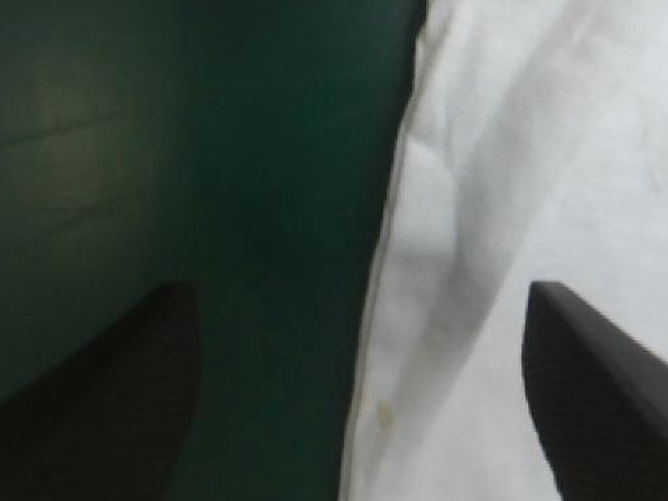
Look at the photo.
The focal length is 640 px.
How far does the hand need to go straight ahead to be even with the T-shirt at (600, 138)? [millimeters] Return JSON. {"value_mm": 34}
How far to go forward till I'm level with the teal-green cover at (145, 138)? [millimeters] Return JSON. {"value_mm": 34}
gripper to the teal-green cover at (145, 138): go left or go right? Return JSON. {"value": "left"}
